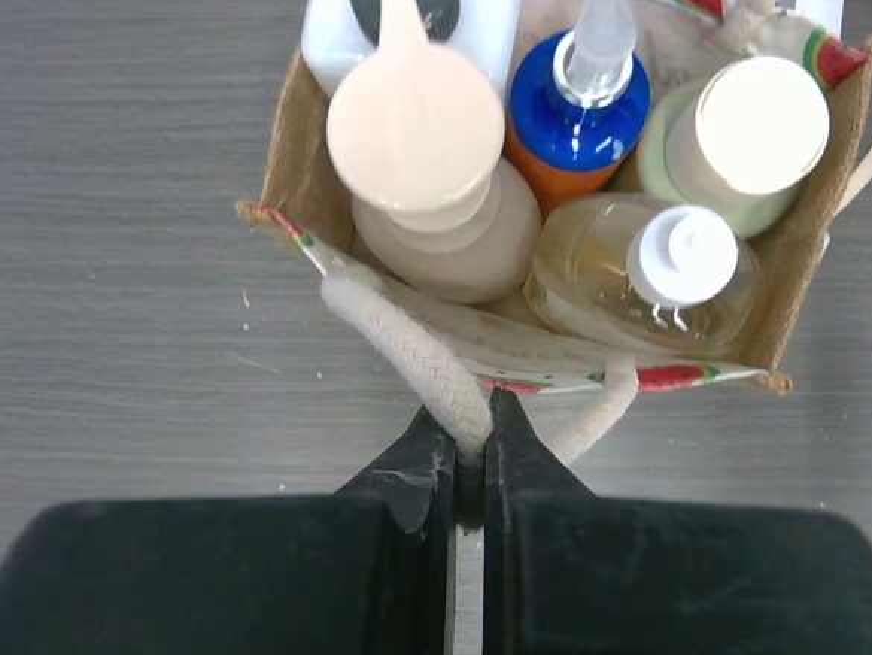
Prompt: 20 millimeters forward along the gripper axis — would that still leave it short of the white cap at (x=683, y=257)?
Response: Yes.

Prompt: Would moving the gripper 100 millimeters in its pointing direction leave it still before the canvas bag at (x=696, y=23)?
Response: Yes.

Prompt: Where does the white cap at (x=683, y=257) sit, left or right, with respect to the gripper?
Response: Right.

Prompt: what sideways move puts the gripper in line with the canvas bag at (x=696, y=23)?
Response: Right 91 millimeters.

